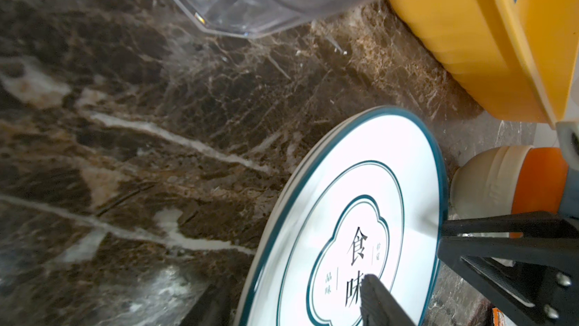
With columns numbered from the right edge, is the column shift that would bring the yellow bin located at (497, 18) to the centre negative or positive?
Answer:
Positive
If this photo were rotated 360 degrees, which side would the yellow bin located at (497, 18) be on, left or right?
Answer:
Right
